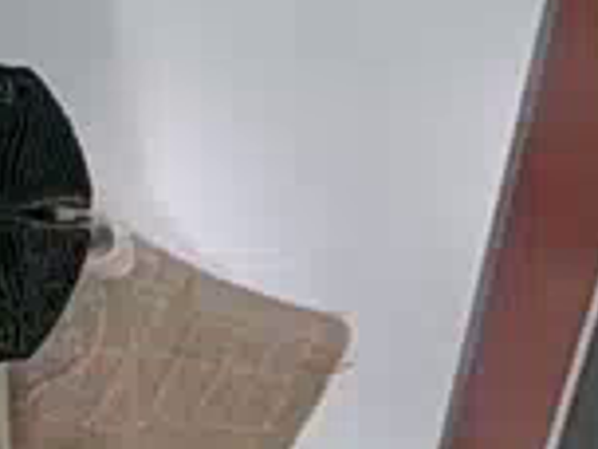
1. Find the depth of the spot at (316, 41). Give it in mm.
Approximately 399 millimeters
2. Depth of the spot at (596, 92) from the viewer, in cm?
Approximately 252.1 centimeters
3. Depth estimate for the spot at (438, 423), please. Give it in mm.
Approximately 641 millimeters
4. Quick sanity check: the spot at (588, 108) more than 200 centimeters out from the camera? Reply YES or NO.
YES
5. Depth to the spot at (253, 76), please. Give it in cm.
Approximately 38.4 centimeters
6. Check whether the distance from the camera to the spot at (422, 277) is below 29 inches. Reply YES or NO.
YES
